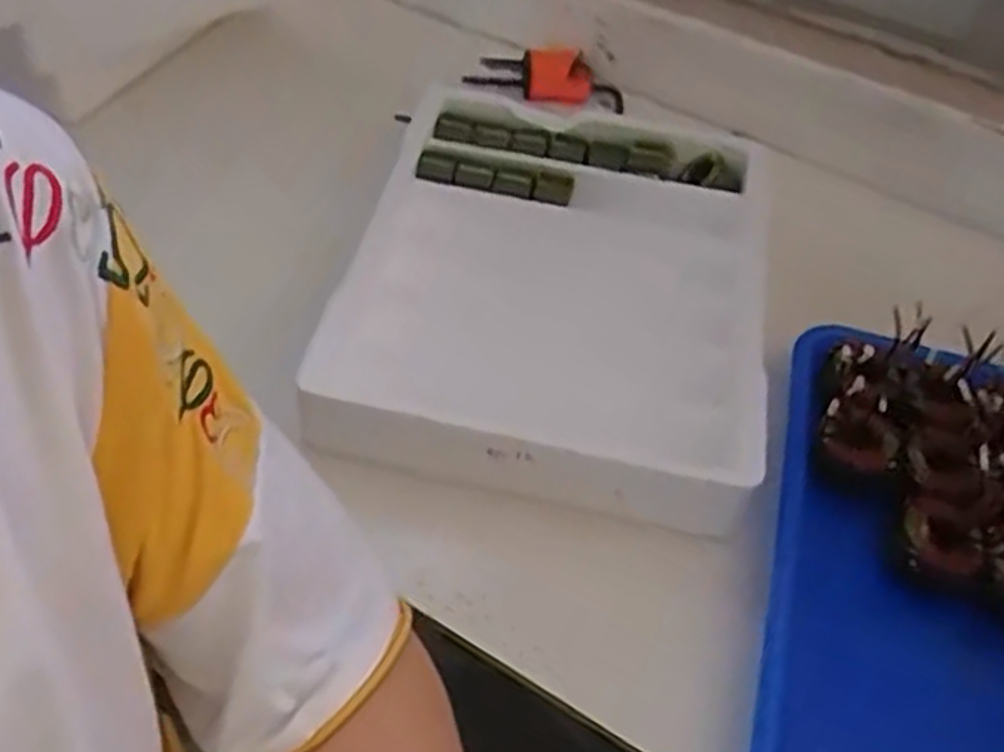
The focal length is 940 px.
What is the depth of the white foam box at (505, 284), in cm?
61.7
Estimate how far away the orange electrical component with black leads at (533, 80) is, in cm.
79.5
